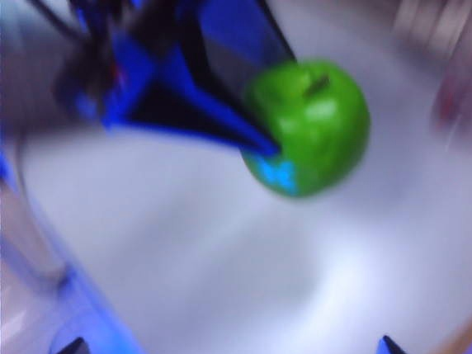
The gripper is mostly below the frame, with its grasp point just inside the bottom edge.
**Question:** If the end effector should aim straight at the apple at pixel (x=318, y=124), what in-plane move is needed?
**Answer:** Right by 1.3 in, then up by 0.4 in

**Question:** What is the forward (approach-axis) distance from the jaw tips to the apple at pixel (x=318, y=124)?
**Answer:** 5.1 in

